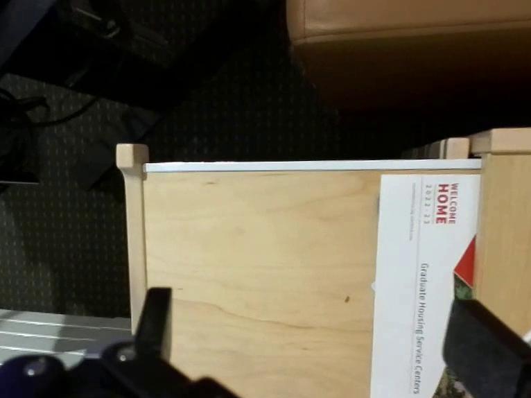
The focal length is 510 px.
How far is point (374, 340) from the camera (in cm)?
48.1
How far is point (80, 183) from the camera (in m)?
1.287
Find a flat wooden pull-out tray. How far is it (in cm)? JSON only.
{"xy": [263, 243], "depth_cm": 49.6}
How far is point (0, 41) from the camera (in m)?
0.498
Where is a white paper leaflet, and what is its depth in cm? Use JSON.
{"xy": [398, 291], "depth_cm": 46.8}
